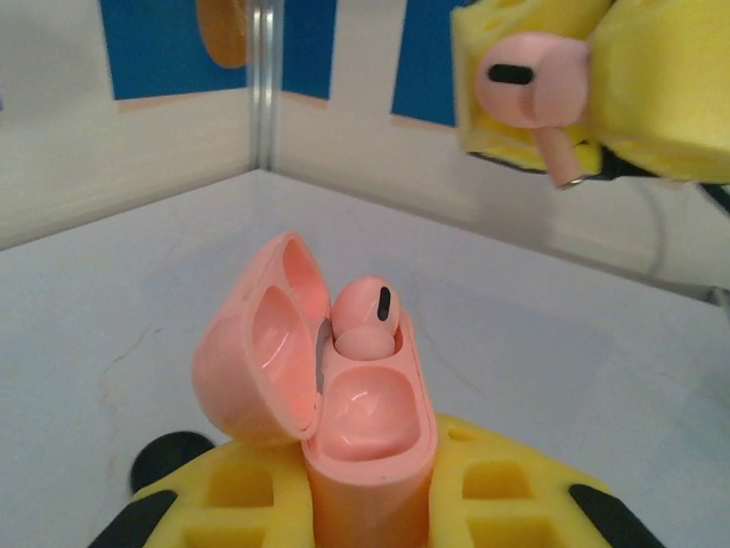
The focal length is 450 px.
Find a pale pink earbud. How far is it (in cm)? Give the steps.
Location: (366, 311)
Endpoints: (331, 318), (399, 318)
Span in pixels = 399 - 331 = 68 px
Real span ≈ 1.5 cm
Distance = focal length * real span / span in pixels = 450 * 1.5 / 68 = 9.9 cm
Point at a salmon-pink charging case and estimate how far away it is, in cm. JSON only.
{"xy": [366, 433], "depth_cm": 7.2}
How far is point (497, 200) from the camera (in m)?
0.679
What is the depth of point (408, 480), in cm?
6.3
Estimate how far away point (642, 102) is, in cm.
6.8
